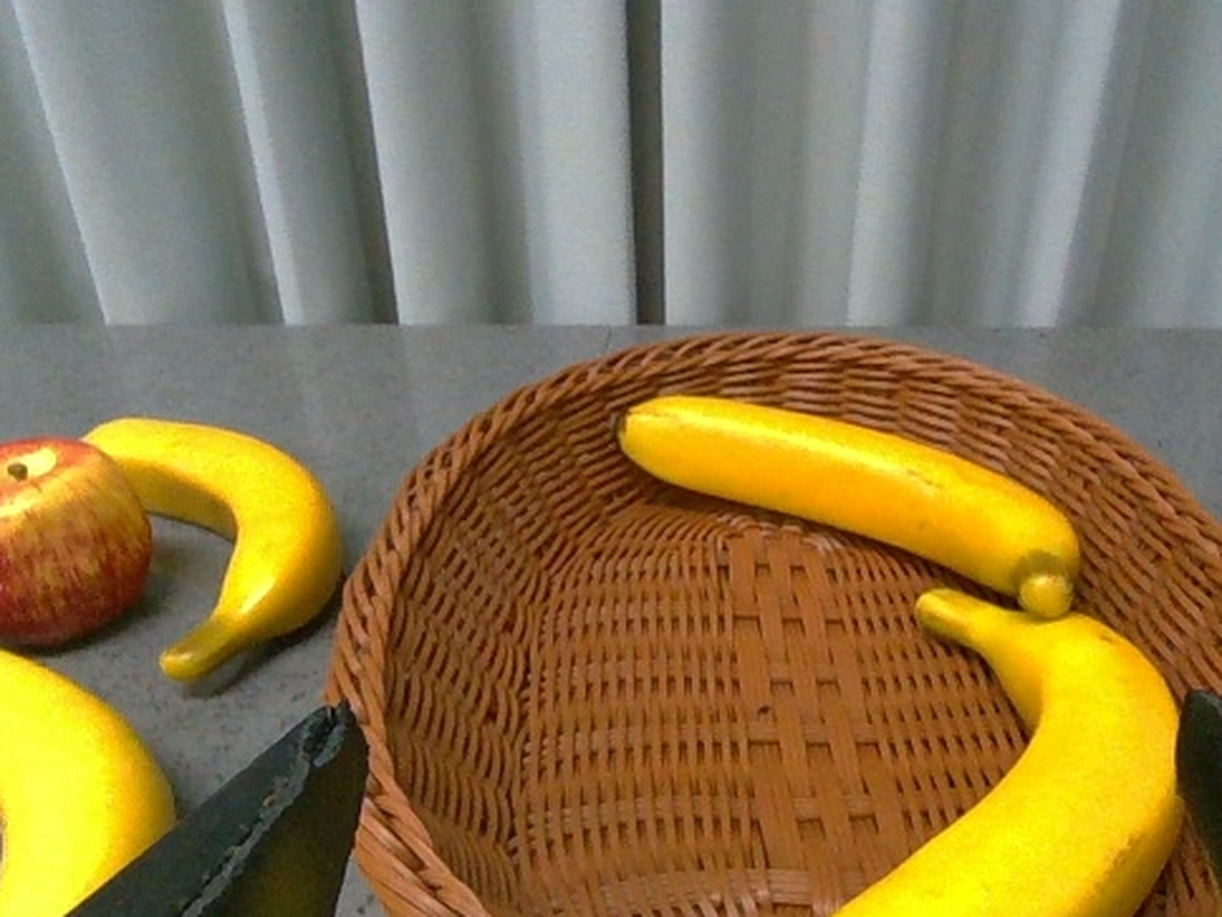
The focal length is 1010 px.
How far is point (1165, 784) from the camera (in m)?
0.246
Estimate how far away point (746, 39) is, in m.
0.578
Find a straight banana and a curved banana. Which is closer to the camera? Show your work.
Straight banana: at (847, 488), depth ≈ 37.8 cm
Curved banana: at (1011, 893), depth ≈ 21.6 cm
Depths: 21.6 < 37.8
Closer: curved banana
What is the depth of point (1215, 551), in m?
0.295
